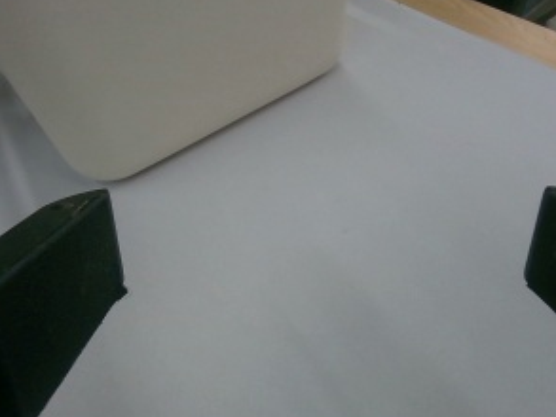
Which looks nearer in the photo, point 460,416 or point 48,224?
point 48,224

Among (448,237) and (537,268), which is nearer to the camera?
(537,268)

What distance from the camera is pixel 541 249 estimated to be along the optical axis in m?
0.09

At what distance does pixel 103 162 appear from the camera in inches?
10.79

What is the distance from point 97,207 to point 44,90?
0.18 m

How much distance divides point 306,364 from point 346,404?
2.6cm

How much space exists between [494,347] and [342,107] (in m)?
0.21

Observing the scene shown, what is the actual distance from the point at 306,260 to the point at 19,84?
0.610 feet

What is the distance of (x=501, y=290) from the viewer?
0.21 m

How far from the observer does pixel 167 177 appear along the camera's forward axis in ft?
0.97

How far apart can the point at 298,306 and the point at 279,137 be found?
142 mm

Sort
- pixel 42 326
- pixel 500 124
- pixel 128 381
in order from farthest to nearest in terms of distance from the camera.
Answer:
1. pixel 500 124
2. pixel 128 381
3. pixel 42 326

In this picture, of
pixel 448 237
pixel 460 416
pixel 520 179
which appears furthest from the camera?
pixel 520 179

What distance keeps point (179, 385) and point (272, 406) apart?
4.7 cm

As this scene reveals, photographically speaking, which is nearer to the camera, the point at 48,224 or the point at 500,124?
the point at 48,224

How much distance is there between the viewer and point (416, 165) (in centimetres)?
28.2

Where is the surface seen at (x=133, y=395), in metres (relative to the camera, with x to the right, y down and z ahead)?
(-0.069, 0.090, 0.199)

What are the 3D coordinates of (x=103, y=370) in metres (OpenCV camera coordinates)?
(-0.087, 0.081, 0.209)

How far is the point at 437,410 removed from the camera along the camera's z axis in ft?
0.59

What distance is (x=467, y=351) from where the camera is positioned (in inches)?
7.74

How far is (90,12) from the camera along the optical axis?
20.9cm

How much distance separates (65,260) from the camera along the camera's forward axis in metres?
0.07

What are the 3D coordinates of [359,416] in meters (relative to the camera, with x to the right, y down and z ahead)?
(0.037, 0.093, 0.183)
